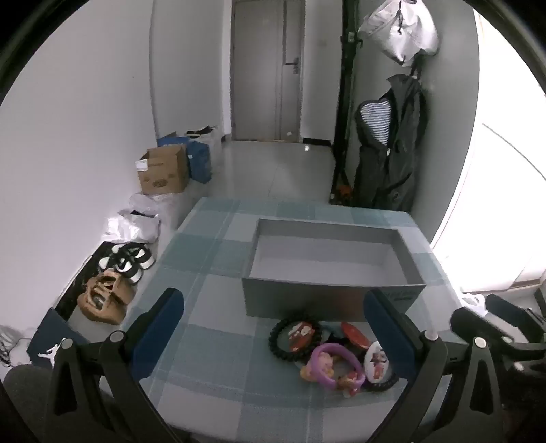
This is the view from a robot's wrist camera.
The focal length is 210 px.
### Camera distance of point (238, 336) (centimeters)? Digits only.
19.1

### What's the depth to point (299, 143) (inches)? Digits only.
93.6

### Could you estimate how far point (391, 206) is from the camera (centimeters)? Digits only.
51.0

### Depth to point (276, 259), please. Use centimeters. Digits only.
27.7

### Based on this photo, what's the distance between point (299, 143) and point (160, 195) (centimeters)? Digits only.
186.2

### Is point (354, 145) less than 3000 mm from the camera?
Yes.

